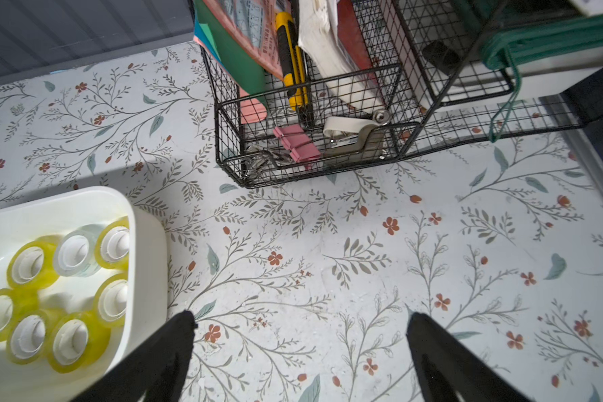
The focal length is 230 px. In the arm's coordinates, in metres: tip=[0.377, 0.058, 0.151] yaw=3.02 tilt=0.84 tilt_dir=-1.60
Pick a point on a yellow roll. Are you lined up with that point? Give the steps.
Yellow roll: at (76, 345)
Going straight down, the gripper lands at: (319, 305)
Gap right in the image ≈ -0.255 m
Gap up in the image ≈ -0.040 m
Image right, in the arm's axes = (cos(yaw), sin(yaw)) = (cos(3.02), sin(3.02)) = (-0.993, 0.121)
Image up, in the arm's axes = (-sin(yaw), cos(yaw)) = (-0.121, -0.993)
Move = gap right × image right + gap up × image up = -0.255 × (-0.993, 0.121) + (-0.040) × (-0.121, -0.993) = (0.258, 0.009) m
New position = tip + move = (0.377, 0.058) + (0.258, 0.009) = (0.635, 0.067) m
Distance to move = √(0.258² + 0.009²) = 0.258 m
Lined up (within 0.02 m)? 0.258 ≥ 0.02, so no
